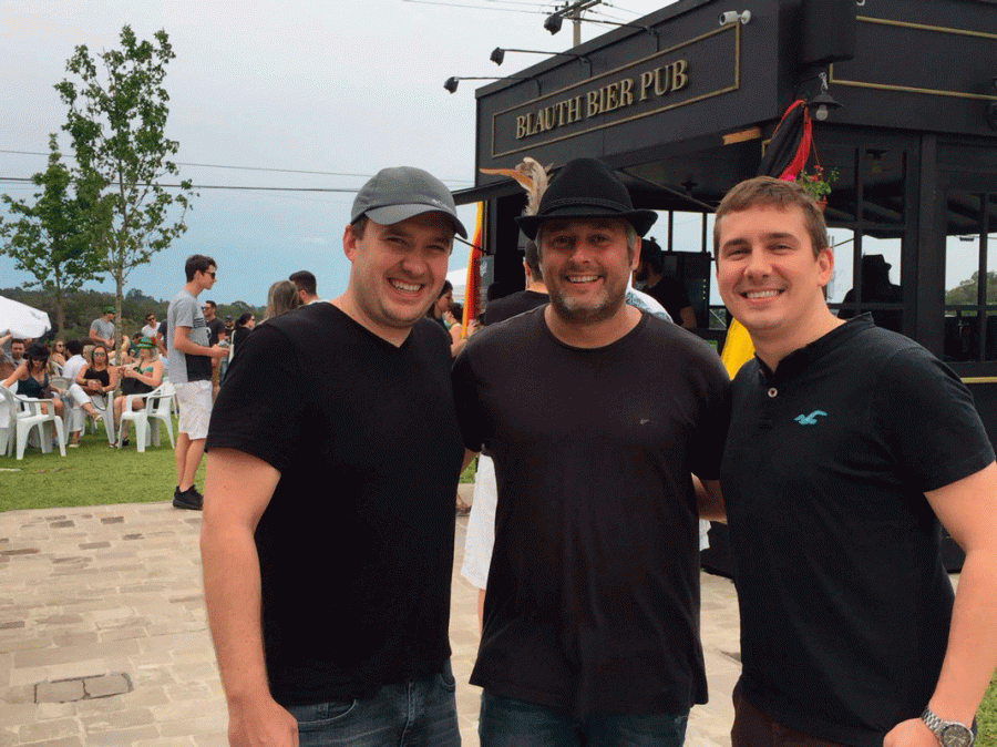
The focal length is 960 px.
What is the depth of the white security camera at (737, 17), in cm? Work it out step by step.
Edge pixels: (719, 19), (751, 16)
Actual size ~ 21.8 cm
Apparent size = sqrt((751 - 719)**2 + (19 - 16)**2) = 32 px
Depth = focal length * actual size / apparent size = 960 * 21.8 / 32 = 654.0 cm
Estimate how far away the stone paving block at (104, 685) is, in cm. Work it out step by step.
Edge pixels: (84, 689), (131, 682)
Actual size ~ 22.1 cm
Apparent size = sqrt((131 - 84)**2 + (689 - 682)**2) = 48 px
Depth = focal length * actual size / apparent size = 960 * 22.1 / 48 = 442.0 cm
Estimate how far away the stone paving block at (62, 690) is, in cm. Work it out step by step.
Edge pixels: (34, 693), (84, 688)
Actual size ~ 22.9 cm
Apparent size = sqrt((84 - 34)**2 + (693 - 688)**2) = 50 px
Depth = focal length * actual size / apparent size = 960 * 22.9 / 50 = 439.7 cm
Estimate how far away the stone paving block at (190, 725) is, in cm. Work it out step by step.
Edge pixels: (161, 724), (226, 726)
Actual size ~ 27.4 cm
Apparent size = sqrt((226 - 161)**2 + (726 - 724)**2) = 65 px
Depth = focal length * actual size / apparent size = 960 * 27.4 / 65 = 404.7 cm
